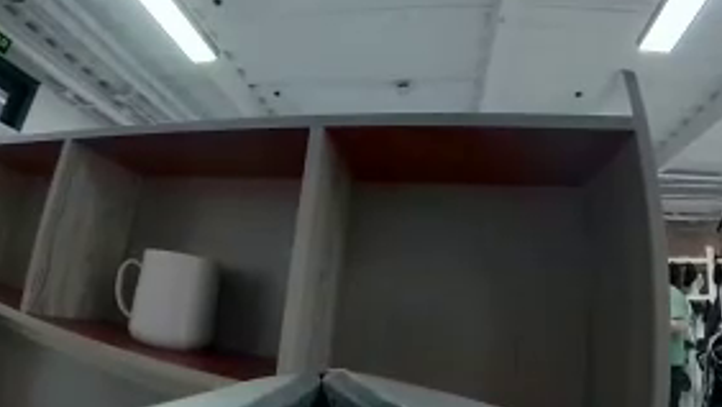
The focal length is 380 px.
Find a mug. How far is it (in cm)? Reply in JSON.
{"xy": [172, 300], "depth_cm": 34.6}
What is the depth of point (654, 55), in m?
2.156
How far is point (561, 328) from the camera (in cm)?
32.5
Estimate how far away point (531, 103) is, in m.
3.007
